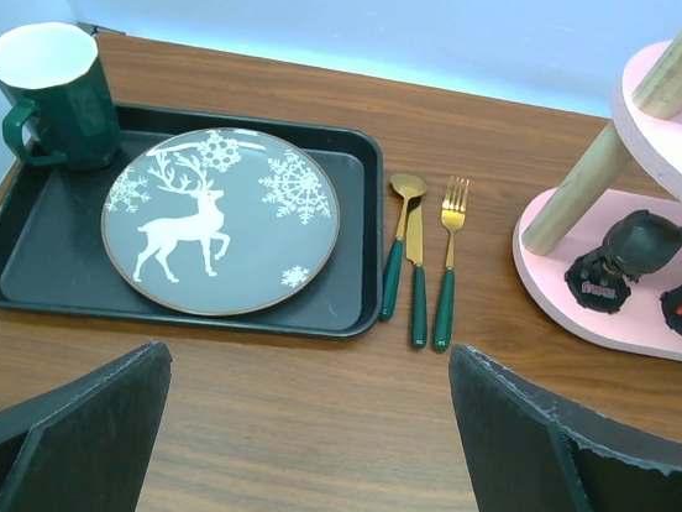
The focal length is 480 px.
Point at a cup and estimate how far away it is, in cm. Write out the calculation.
Pixel: (46, 67)
Edges: (11, 107), (108, 86)
Apparent size = sqrt((108 - 11)**2 + (107 - 86)**2) = 99 px
Real size ~ 7.8 cm
Depth = focal length * real size / apparent size = 480 * 7.8 / 99 = 37.8 cm
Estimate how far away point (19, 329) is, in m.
0.389
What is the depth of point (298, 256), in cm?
43.4
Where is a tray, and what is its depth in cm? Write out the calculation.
Pixel: (40, 259)
Edges: (2, 201), (382, 236)
Apparent size = sqrt((382 - 2)**2 + (236 - 201)**2) = 382 px
Real size ~ 34.1 cm
Depth = focal length * real size / apparent size = 480 * 34.1 / 382 = 42.8 cm
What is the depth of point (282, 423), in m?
0.374
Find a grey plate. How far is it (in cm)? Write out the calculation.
Pixel: (221, 218)
Edges: (103, 221), (339, 221)
Apparent size = 339 - 103 = 236 px
Real size ~ 21.0 cm
Depth = focal length * real size / apparent size = 480 * 21.0 / 236 = 42.7 cm
